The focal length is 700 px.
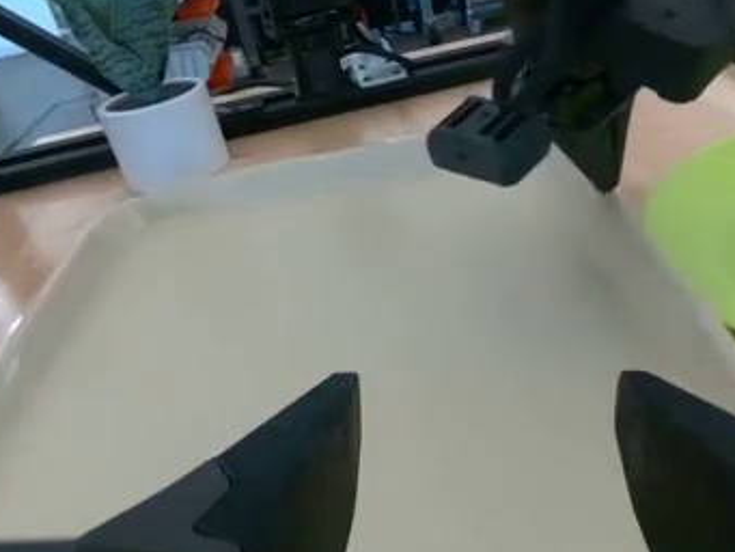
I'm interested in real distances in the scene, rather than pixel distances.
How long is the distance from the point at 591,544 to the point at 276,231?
33.1 centimetres

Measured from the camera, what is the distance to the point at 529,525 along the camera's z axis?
24.7 centimetres

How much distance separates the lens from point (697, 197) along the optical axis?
0.389 meters

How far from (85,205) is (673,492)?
0.638 meters

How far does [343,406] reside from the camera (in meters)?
0.092

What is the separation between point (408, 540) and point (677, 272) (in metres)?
0.178

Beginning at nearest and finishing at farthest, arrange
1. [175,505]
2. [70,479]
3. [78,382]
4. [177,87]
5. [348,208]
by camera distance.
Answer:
[175,505] → [70,479] → [78,382] → [348,208] → [177,87]

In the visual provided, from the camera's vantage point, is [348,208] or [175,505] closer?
[175,505]

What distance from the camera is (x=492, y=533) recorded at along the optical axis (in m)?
0.247

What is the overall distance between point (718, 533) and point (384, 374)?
0.270 metres

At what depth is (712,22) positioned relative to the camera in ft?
0.921

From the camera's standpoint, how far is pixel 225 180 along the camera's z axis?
0.562m

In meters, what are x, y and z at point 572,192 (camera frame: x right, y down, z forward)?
(0.134, -0.054, 0.446)

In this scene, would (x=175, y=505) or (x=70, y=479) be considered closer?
(x=175, y=505)

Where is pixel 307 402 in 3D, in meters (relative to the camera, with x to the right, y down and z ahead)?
(-0.008, 0.017, 0.094)

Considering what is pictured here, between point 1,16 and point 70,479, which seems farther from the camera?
point 1,16

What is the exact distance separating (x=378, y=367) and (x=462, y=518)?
0.345ft

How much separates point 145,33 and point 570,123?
1.300ft

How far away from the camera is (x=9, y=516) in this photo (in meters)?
0.319

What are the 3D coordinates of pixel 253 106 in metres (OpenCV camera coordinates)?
(-0.115, -0.173, 0.724)

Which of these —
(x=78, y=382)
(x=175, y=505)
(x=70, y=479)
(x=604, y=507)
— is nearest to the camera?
(x=175, y=505)

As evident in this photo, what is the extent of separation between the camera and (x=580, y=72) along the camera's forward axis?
1.046ft

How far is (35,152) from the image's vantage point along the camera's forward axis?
74.7cm
